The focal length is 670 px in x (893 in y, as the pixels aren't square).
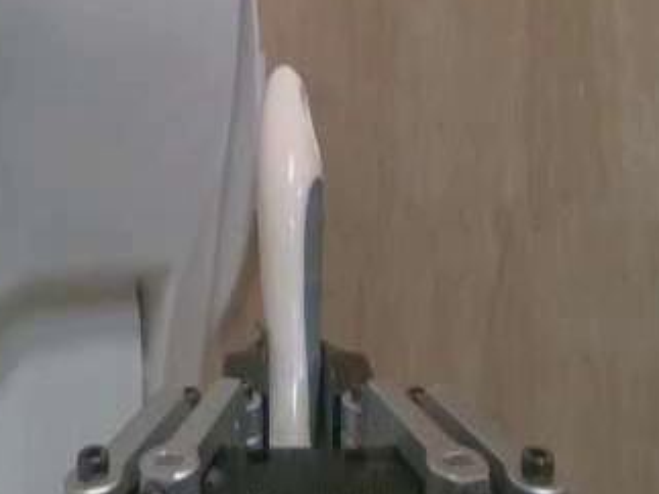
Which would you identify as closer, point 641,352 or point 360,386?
point 360,386

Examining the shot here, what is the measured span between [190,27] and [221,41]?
14mm

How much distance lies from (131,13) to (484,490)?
165 mm

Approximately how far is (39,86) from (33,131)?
0.011m

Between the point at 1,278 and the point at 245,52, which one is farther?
the point at 245,52

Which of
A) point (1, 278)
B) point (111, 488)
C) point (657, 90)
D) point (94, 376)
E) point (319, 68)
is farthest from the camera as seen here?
point (319, 68)

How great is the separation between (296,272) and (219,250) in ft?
0.249

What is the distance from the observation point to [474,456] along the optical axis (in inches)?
5.21

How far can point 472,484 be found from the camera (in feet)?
0.409

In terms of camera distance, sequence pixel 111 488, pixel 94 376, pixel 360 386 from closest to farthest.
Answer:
pixel 111 488 → pixel 360 386 → pixel 94 376

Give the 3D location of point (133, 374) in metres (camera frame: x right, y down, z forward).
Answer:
(-0.077, 0.037, 0.259)

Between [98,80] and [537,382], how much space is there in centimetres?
36.2

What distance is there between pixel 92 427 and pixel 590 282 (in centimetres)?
33.7

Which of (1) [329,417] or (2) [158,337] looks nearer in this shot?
(1) [329,417]

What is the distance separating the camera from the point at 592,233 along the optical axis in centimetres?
45.9

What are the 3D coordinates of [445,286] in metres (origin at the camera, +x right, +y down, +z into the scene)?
(0.087, 0.022, 0.522)

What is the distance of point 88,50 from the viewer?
0.699 feet

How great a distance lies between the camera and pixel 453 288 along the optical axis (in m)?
0.517

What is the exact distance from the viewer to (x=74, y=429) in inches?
9.68

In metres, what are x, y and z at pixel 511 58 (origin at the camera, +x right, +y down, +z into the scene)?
(0.130, -0.103, 0.487)

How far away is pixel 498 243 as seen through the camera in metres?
0.496

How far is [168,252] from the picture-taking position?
10.06 inches

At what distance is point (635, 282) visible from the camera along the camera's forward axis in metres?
0.445
